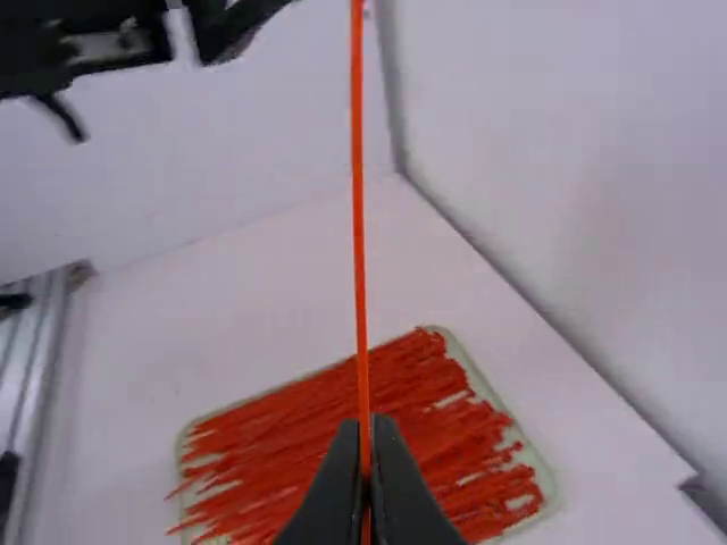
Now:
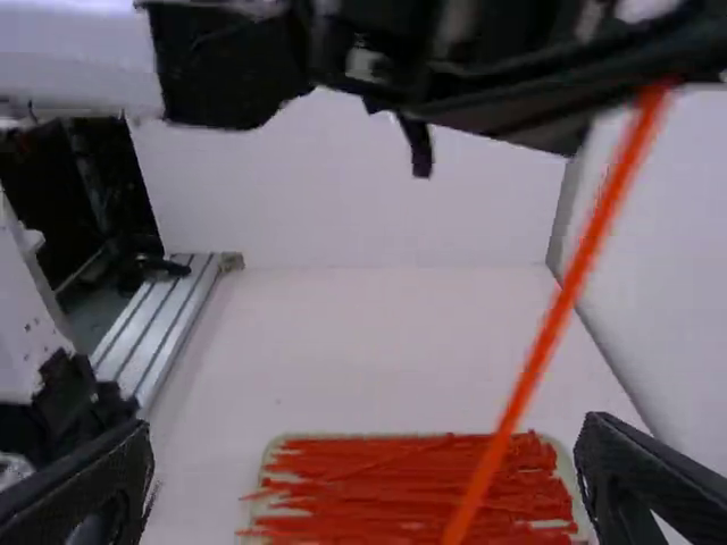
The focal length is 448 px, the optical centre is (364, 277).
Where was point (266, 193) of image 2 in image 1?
[85, 187]
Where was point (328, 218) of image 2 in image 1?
[167, 192]
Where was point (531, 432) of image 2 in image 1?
[418, 328]
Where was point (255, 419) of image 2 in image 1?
[157, 419]
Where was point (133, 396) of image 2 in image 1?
[8, 452]
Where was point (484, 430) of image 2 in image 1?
[377, 343]
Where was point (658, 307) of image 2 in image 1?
[492, 180]
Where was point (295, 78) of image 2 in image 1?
moved
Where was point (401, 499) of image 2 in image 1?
[320, 432]
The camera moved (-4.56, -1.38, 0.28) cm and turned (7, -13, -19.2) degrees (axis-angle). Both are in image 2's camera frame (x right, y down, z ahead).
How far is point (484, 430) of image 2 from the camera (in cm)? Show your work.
Match in image 1: (377, 343)
Lens distortion: small
Corrected for the turn = (377, 343) rotated by (-7, 13, 19.2) degrees = (448, 420)
Parallax in x = 448 - 484 = -36 px
Pixels from centre = 448 - 364 = 84 px
Depth = (focal length · move right - pixels from centre · move ahead) / parallax = (448 · (-4.56) - 84 · 0.28) / (-36) = (-2042.88 - 23.52) / (-36) = -2066.4 / (-36) = 57.4 cm
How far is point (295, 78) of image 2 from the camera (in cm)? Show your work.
Match in image 1: it moved, so can't triangulate
Depth ≈ 20.0 cm
